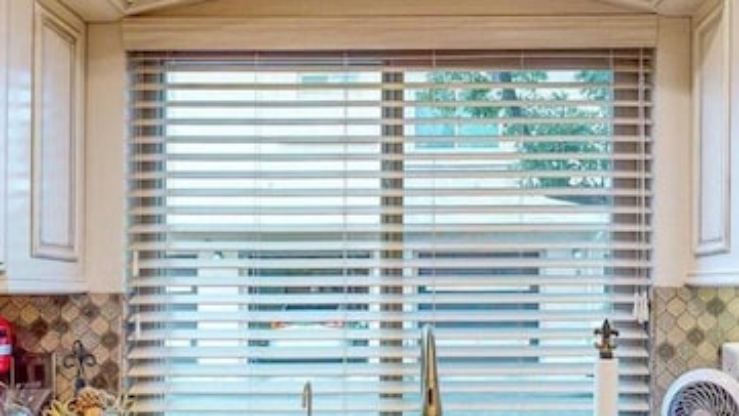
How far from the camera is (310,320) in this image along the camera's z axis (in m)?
1.85

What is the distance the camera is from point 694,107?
1800mm

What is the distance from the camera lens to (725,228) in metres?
1.59

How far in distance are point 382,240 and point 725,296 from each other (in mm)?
935

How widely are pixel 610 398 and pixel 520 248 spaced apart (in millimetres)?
450

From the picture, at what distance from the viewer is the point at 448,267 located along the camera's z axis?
185 cm

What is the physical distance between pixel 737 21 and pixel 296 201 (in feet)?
3.81

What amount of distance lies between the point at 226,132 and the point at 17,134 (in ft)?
1.79

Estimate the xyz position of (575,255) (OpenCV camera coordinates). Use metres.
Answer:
(0.57, 0.13, 1.86)

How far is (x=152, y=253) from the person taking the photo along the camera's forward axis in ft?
6.24

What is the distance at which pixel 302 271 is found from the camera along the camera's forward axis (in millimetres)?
1875

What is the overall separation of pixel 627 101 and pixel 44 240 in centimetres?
154

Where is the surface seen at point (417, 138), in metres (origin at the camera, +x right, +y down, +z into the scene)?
(0.13, -0.19, 1.88)

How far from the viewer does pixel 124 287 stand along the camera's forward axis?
187 centimetres

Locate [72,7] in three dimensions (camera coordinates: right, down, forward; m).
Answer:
(-0.76, -0.51, 1.82)

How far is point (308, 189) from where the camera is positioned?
6.18 feet

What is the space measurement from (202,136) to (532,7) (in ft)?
3.16

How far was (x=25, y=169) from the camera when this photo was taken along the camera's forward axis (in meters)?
1.57
